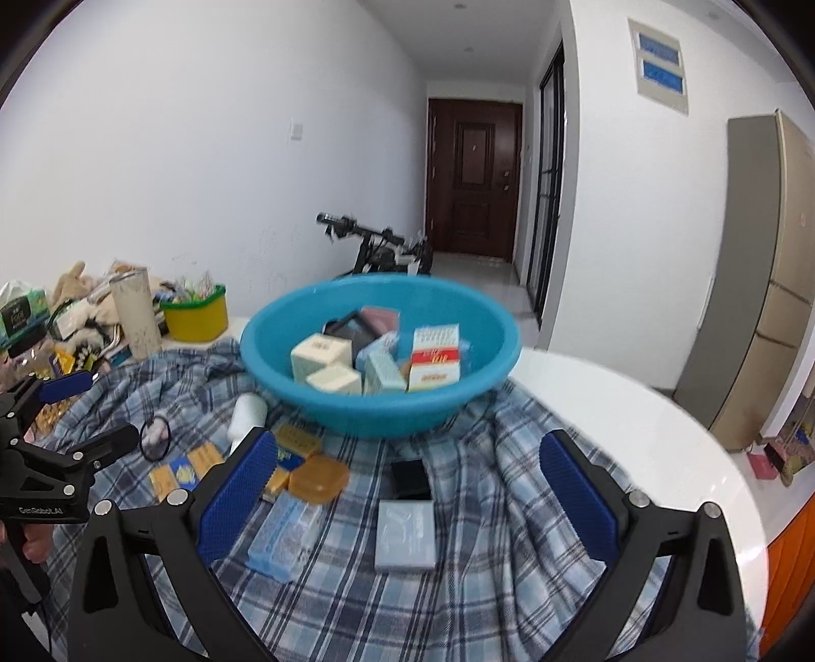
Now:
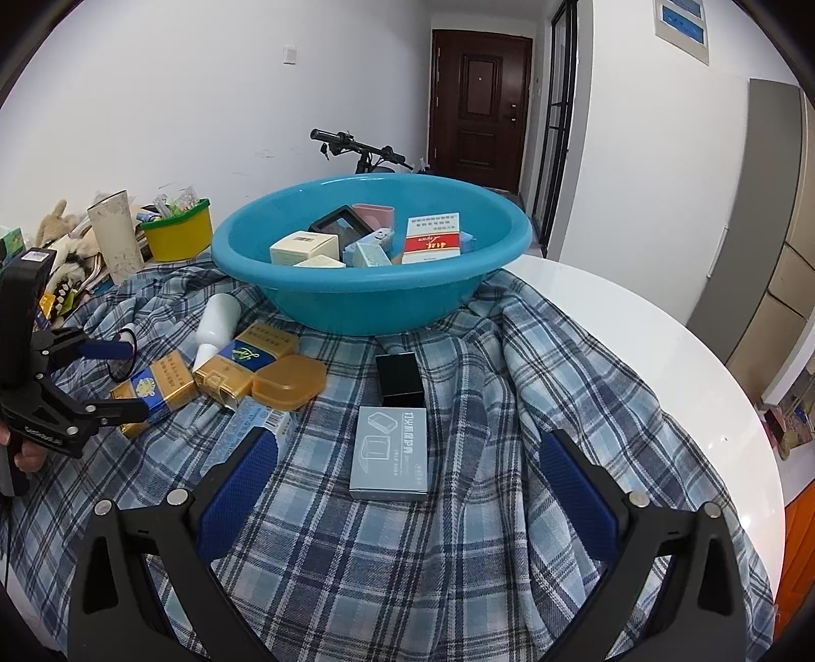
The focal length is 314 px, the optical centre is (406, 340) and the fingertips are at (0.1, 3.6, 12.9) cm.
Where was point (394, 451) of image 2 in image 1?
[409, 535]
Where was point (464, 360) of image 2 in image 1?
[463, 462]
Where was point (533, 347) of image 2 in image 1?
[520, 446]
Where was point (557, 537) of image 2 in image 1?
[537, 594]
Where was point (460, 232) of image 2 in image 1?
[459, 344]
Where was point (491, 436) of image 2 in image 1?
[485, 521]
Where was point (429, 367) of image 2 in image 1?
[434, 467]
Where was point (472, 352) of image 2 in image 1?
[469, 453]
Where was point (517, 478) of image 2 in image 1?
[505, 552]
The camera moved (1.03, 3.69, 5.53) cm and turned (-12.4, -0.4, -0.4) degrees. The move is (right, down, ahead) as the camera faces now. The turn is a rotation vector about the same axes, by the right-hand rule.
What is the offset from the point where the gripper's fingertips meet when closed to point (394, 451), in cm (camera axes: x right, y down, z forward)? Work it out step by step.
Match in image 1: (409, 535)
Lens distortion: large, but it has little effect on this depth
Corrected for the turn = (409, 535) rotated by (12.4, 0.4, 0.4) degrees = (410, 451)
Parallax in x = 410 − 394 = 16 px
Pixels from centre = 410 − 406 = 4 px
Depth = (focal length × move right − pixels from centre × move ahead) ÷ parallax = (314 × 1.03 − 4 × 5.53) ÷ 16 = (323.42 − 22.12) ÷ 16 = 301.3 ÷ 16 = 18.8 cm
Right of the camera ≈ -0.7 cm
Down from the camera ≈ 6.9 cm
Offset = (right, down, depth) − fingertips = (-0.7, 6.9, 18.8) − (0.1, 3.6, 12.9) = (-0.8, 3.3, 5.9) cm
Between the fingers? no
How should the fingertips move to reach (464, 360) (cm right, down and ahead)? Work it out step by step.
Match in image 1: (463, 462)
Lens distortion: too large to triangulate
Estimated depth ≈ 23.2 cm
Right of the camera = (x − centre x) × depth ÷ focal length = (464 − 406) × 23.2 ÷ 314 = 4.3 cm
Down from the camera = (y − centre y) × depth ÷ focal length = (360 − 340) × 23.2 ÷ 314 = 1.5 cm
Offset = (right, down, depth) − fingertips = (4.3, 1.5, 23.2) − (0.1, 3.6, 12.9) = (4.2, -2.1, 10.3) cm
Between the fingers? no
